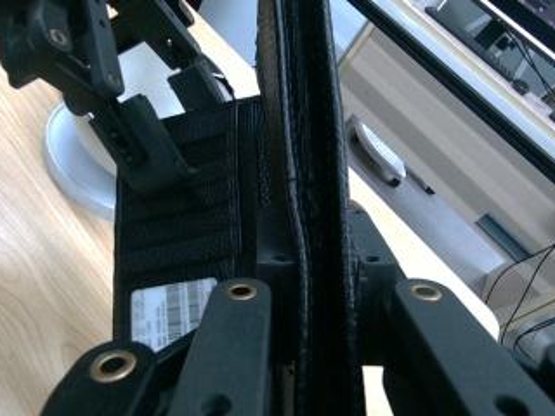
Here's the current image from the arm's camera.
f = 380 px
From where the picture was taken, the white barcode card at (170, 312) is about 151 mm away.
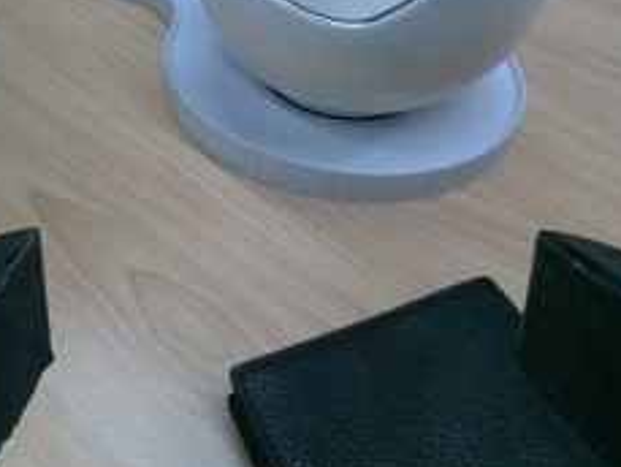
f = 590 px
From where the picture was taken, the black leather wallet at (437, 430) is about 159 mm away.
